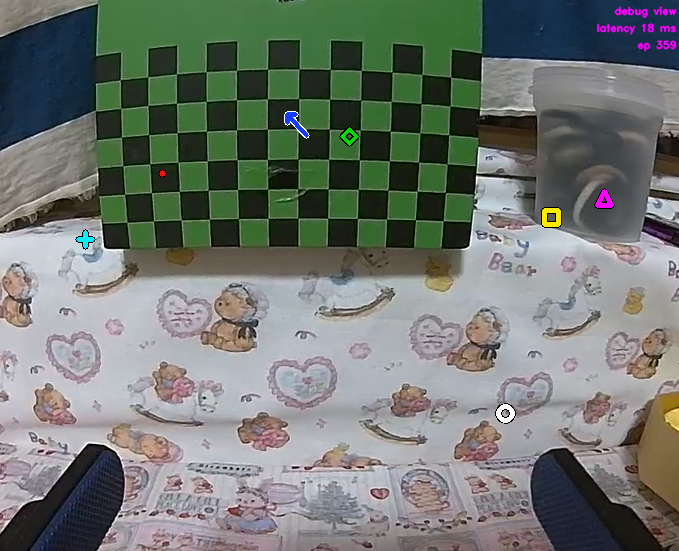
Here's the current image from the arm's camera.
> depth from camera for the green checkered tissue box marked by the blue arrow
Around 7.7 inches.
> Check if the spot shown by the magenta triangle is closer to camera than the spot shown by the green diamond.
No.
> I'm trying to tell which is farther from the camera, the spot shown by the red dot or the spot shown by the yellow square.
The spot shown by the yellow square.
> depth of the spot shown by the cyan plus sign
Around 9.2 inches.
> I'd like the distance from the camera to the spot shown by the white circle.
Around 10.6 inches.
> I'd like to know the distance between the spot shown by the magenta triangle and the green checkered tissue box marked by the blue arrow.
Around 7.6 inches.
